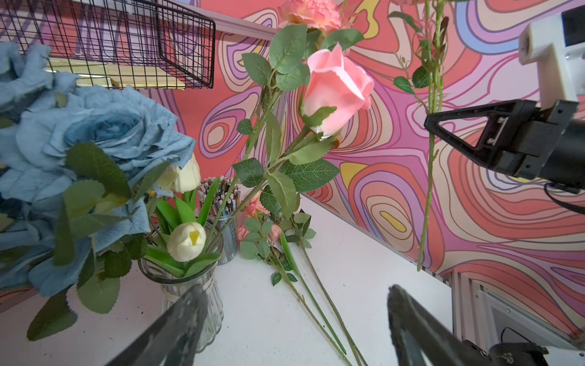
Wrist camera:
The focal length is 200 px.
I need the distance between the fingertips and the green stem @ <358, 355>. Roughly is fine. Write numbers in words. Four hundred twenty-two millimetres.
